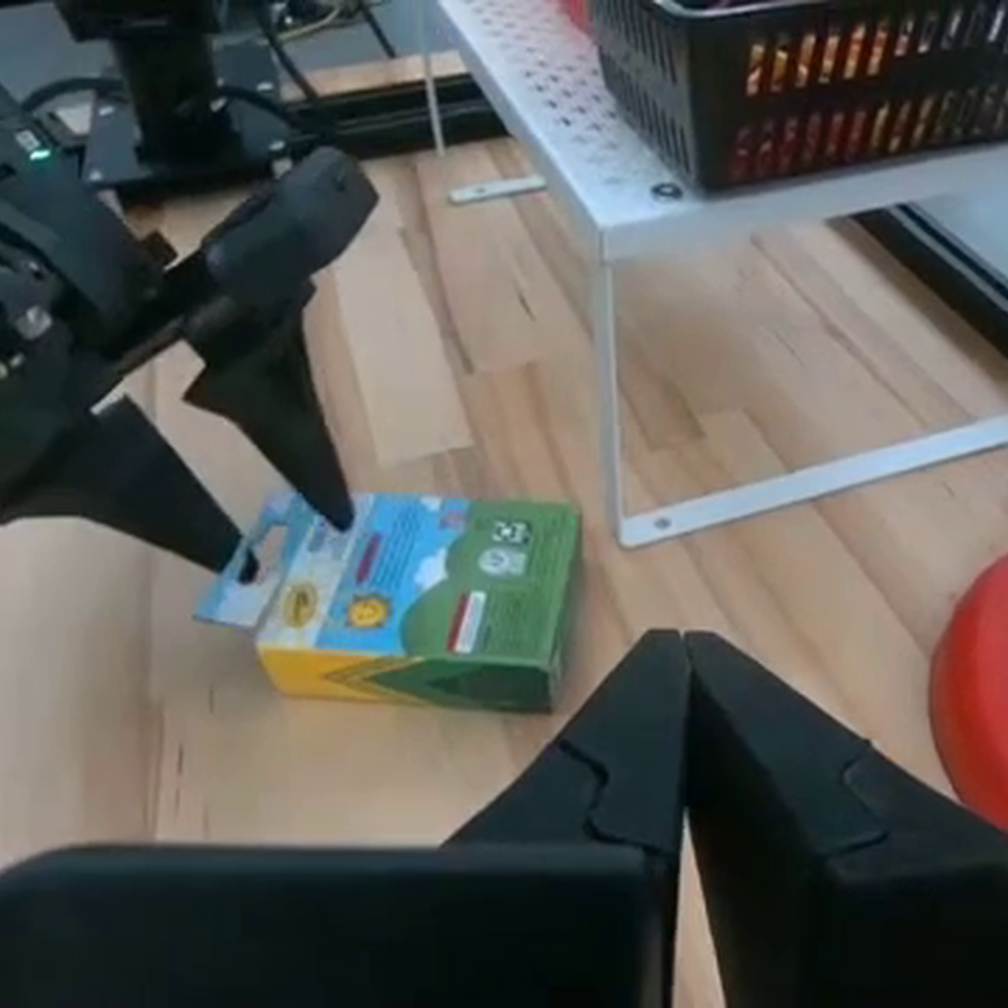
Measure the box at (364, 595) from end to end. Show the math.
True size ≈ 12.2 cm
Endpoints: (210, 585), (570, 609)
Size in pixels = √((570 - 210)² + (609 - 585)²) = 361 px
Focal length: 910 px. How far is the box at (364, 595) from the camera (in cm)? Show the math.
Depth = focal length × true size / size in pixels = 910 × 12.2 / 361 = 30.8 cm
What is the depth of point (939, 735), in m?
0.285
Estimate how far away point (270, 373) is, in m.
0.270
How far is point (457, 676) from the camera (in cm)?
28.9
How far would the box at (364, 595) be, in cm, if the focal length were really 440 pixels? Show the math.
Depth = focal length × true size / size in pixels = 440 × 12.2 / 361 = 14.9 cm
